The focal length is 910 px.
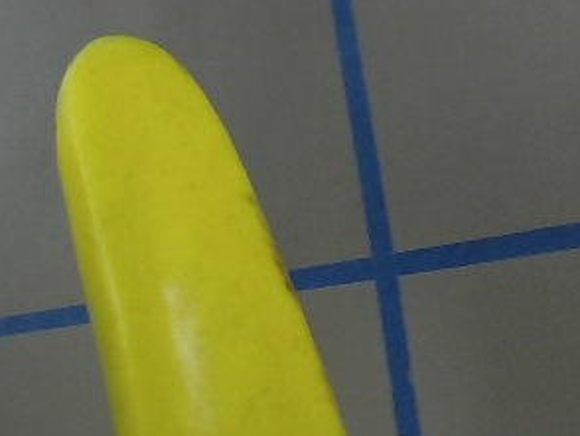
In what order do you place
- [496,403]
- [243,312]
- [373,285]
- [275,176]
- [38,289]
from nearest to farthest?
[243,312] → [496,403] → [373,285] → [275,176] → [38,289]

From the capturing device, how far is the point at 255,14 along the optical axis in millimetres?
443

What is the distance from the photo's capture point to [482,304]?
37.8 cm

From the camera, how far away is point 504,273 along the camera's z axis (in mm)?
377

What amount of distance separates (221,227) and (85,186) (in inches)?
0.95

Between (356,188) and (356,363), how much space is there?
3.01 inches

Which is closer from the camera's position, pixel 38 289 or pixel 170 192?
pixel 170 192

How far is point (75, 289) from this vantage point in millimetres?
457

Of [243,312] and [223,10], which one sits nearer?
[243,312]

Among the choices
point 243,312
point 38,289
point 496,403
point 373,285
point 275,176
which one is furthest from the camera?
point 38,289

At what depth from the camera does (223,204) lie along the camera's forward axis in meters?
0.14

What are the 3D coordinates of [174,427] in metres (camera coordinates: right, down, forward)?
(-0.015, 0.028, 0.120)

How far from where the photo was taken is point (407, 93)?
1.331 feet

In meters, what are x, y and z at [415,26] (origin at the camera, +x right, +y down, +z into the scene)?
(0.055, -0.085, 0.410)

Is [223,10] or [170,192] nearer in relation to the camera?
[170,192]

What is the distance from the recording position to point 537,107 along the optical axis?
38.3 cm

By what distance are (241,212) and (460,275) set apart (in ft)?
0.85

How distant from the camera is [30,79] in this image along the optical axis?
49.2 centimetres

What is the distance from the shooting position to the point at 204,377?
12.1 centimetres

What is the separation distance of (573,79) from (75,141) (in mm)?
280

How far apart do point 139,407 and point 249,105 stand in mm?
322

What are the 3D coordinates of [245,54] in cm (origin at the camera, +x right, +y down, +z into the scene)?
(-2.2, -8.0, 44.2)

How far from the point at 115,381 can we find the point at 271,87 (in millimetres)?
317
